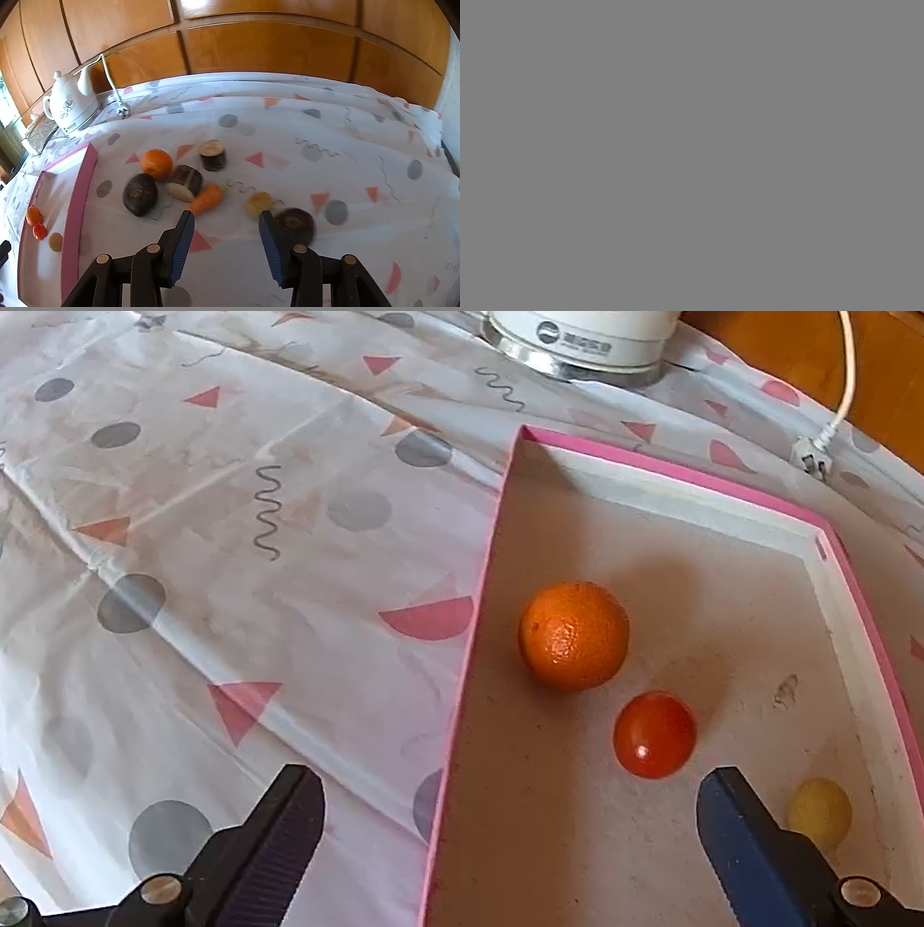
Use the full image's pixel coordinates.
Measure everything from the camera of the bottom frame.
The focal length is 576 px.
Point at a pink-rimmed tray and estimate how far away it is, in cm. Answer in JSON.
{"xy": [883, 677], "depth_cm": 22.1}
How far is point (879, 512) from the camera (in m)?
0.392
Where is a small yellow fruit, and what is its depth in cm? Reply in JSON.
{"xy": [819, 810], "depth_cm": 17.5}
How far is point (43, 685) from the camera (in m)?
0.161
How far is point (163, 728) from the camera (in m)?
0.164
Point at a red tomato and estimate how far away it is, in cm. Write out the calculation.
Position in the image: (653, 735)
Edge pixels: (622, 767), (685, 704)
Apparent span = √((685 - 622)² + (767 - 704)²) = 89 px
Actual span ≈ 2.9 cm
Distance from the camera = focal length × actual span / apparent span = 576 × 2.9 / 89 = 18.8 cm
